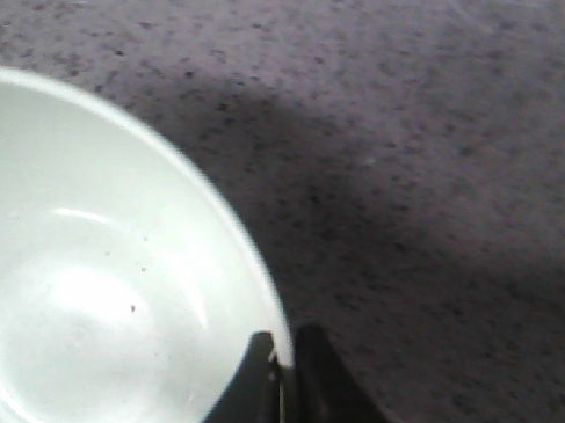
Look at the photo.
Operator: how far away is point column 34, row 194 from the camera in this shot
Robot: 13.8 cm
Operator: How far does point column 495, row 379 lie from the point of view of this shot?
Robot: 18.3 cm
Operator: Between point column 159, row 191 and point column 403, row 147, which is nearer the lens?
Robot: Point column 159, row 191
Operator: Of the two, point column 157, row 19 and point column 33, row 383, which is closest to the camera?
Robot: Point column 33, row 383
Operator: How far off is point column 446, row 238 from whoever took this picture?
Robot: 18.6 cm
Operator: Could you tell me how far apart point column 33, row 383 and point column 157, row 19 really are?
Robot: 12.5 cm
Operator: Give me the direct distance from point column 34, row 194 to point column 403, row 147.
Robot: 11.3 cm
